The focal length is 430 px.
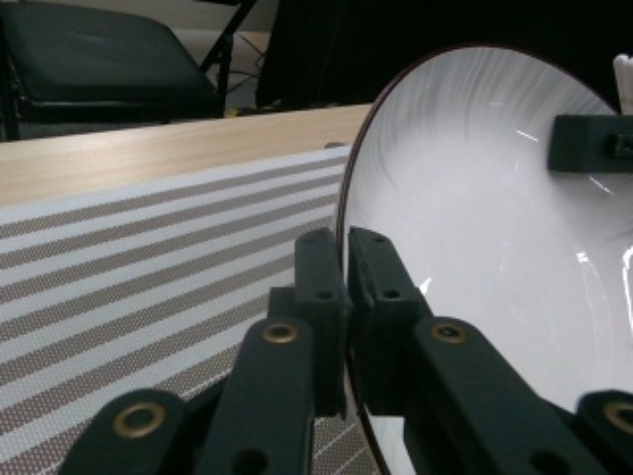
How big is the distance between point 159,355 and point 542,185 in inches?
8.21

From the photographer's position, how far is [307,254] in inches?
3.73

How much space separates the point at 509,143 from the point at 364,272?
0.421 ft

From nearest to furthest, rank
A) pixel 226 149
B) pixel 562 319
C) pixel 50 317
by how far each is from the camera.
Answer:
1. pixel 562 319
2. pixel 50 317
3. pixel 226 149

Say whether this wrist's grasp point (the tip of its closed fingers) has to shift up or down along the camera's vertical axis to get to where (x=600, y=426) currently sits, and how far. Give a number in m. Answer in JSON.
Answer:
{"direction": "down", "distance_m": 0.016}

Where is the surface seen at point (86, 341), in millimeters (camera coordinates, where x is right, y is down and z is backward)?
(-122, 55, -222)

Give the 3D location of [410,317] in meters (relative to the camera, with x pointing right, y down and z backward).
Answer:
(0.017, 0.014, -0.077)

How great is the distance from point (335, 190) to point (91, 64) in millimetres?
679

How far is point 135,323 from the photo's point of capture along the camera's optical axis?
0.784 ft

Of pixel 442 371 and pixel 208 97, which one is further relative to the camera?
pixel 208 97

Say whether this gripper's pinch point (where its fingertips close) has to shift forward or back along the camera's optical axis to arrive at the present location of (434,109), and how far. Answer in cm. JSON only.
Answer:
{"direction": "forward", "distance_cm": 5.0}

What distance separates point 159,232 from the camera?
0.956 ft

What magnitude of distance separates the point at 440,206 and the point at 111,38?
985mm

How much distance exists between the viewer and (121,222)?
0.934ft

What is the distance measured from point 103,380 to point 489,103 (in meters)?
0.22

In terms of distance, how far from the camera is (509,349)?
172mm

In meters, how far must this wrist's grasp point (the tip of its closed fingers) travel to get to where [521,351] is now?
0.10

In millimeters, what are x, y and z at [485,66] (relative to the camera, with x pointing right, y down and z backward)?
(65, -66, -168)

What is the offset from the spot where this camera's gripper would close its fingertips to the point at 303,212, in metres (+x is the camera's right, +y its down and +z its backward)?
(-0.016, -0.028, -0.250)

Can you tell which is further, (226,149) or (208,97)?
(208,97)

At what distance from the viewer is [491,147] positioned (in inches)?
7.13

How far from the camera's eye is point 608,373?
0.599 ft

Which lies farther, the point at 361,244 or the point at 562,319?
the point at 562,319

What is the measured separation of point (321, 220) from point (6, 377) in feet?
0.79

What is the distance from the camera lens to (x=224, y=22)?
64.64 inches

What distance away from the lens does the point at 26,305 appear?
223mm

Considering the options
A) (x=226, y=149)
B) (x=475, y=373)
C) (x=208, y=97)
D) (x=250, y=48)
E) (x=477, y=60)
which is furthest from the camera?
(x=250, y=48)
